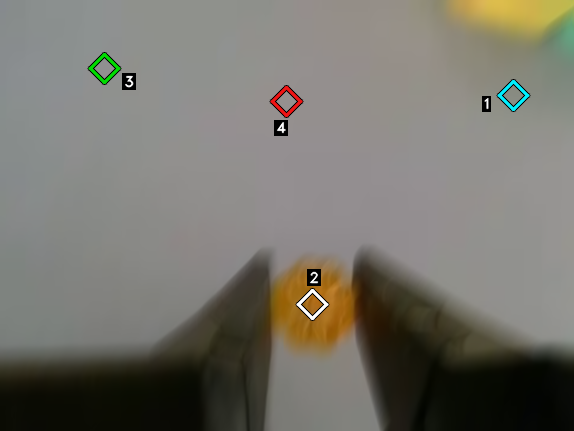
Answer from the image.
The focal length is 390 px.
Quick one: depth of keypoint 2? About 105 mm.
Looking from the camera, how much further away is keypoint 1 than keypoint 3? About 118 mm.
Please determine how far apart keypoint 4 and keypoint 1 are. About 197 mm.
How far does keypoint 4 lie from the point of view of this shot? About 217 mm.
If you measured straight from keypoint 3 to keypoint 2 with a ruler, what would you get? About 157 mm.
